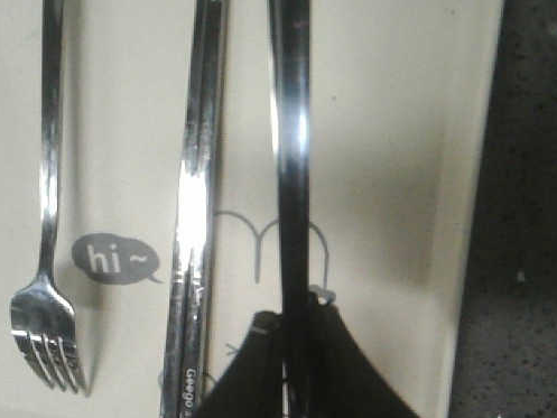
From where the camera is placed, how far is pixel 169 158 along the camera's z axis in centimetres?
17.7

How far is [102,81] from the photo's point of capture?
0.579 feet

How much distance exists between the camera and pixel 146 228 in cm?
18.6

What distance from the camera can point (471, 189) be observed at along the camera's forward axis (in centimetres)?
15.7

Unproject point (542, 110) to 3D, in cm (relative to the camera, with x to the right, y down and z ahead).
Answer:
(7.3, -2.7, 15.1)

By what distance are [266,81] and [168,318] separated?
0.09 m

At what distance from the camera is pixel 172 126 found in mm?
175

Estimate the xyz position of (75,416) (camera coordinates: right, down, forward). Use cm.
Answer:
(-7.6, 7.8, 21.1)

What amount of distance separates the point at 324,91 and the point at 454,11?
0.04 metres

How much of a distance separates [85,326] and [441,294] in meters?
0.12

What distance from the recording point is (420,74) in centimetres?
15.4

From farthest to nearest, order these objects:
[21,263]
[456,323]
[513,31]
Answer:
[21,263] > [456,323] > [513,31]

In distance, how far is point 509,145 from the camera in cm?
15.5

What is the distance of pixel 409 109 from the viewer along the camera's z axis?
0.515 feet

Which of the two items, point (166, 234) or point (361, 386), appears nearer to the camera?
point (361, 386)

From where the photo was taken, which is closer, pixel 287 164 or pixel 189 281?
pixel 287 164

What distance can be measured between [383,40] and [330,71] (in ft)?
0.06

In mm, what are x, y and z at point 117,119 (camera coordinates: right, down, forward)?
(-52, -29, 178)

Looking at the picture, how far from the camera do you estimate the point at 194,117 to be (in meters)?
0.17

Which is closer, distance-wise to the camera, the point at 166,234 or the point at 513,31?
the point at 513,31

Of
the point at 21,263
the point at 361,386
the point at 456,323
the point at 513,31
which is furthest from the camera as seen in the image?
the point at 21,263

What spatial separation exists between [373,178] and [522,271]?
0.05 m

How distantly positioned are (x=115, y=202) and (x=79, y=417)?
0.09m
